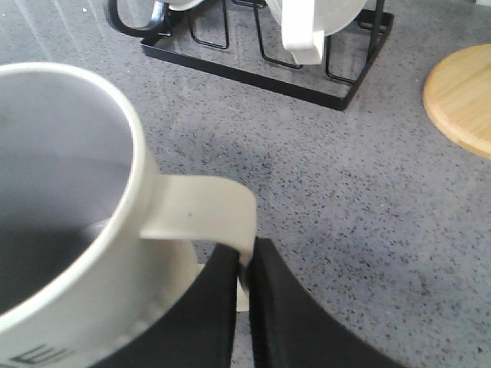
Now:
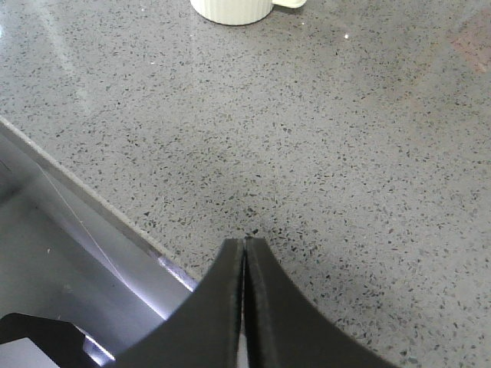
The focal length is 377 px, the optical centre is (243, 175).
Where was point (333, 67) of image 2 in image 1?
out of view
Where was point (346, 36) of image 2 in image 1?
out of view
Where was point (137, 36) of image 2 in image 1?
out of view
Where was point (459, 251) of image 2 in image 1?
out of view
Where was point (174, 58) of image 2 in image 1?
out of view
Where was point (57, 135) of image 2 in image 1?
out of view
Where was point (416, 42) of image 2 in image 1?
out of view
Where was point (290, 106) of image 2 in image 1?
out of view
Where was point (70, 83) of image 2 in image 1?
out of view
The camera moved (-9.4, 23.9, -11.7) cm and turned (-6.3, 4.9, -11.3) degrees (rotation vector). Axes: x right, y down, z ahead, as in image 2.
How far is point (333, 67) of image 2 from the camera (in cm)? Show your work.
In image 1: out of view, so can't triangulate
Depth by eye ≈ 30.0 cm
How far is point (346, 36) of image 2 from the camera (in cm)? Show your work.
In image 1: out of view, so can't triangulate
Depth by eye ≈ 32.0 cm
